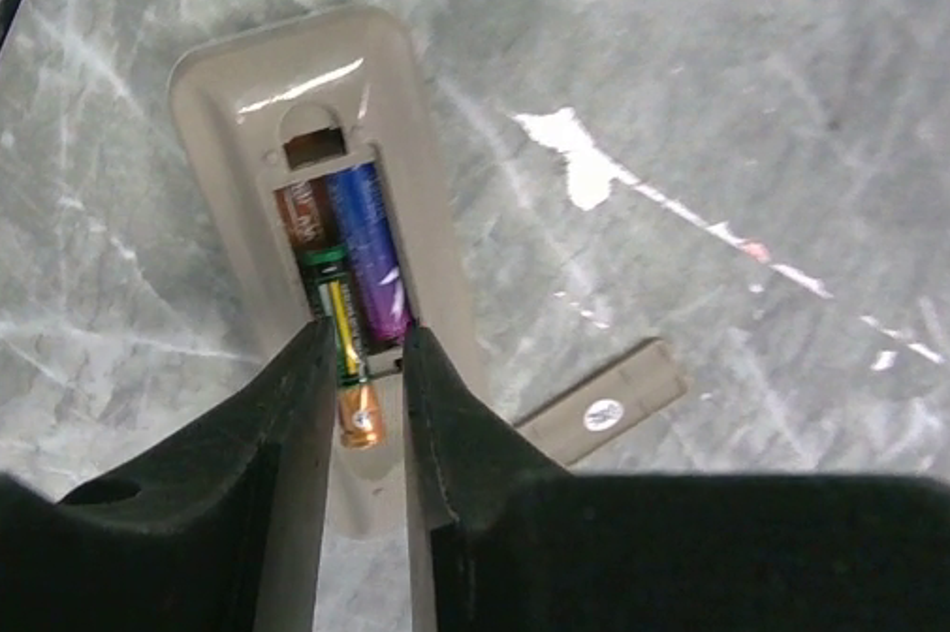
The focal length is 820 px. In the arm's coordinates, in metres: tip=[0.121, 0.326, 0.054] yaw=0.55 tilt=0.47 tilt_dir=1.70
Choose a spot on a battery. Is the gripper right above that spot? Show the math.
Battery: pixel (330, 284)
Spot straight below the gripper: (345, 282)
Offset right in the image ~ -0.003 m
Offset up in the image ~ 0.001 m
Image right, in the arm's axes = (cos(yaw), sin(yaw)) = (cos(0.55), sin(0.55)) = (0.853, 0.523)
Image up, in the arm's axes = (-sin(yaw), cos(yaw)) = (-0.523, 0.853)
Move = offset right * image right + offset up * image up = -0.003 * (0.853, 0.523) + 0.001 * (-0.523, 0.853) = (-0.003, -0.001) m
Target = tip + move = (0.121, 0.326) + (-0.003, -0.001) = (0.118, 0.325) m
Length of the move = sqrt((-0.003)**2 + (-0.001)**2) = 0.003 m
Lined up (within 0.02 m)? 0.003 < 0.02, so yes
